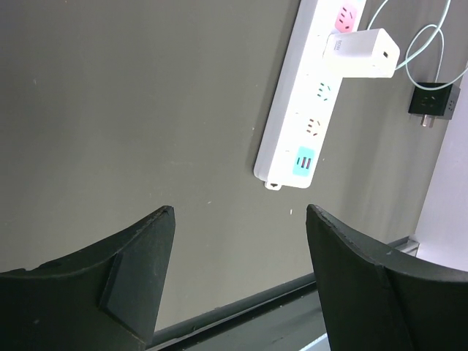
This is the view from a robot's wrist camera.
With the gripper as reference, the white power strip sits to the right.
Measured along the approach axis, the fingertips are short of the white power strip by 19.1cm.
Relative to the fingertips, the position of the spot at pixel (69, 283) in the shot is lower.
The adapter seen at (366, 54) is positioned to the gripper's right.
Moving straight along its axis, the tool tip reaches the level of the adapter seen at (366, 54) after 18.4cm.
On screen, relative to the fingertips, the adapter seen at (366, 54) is higher.
